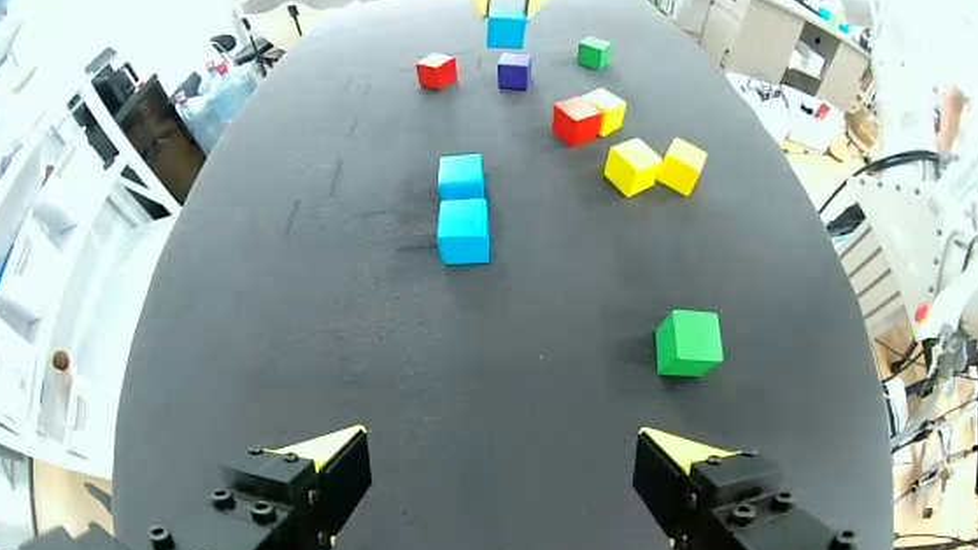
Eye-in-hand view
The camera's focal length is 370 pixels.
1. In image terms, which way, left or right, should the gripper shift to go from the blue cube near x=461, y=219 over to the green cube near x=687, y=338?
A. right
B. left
A. right
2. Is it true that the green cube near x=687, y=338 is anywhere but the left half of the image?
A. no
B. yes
B. yes
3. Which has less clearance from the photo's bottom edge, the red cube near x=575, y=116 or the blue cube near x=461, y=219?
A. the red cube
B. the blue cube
B. the blue cube
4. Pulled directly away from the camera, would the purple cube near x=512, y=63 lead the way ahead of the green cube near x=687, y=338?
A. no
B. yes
B. yes
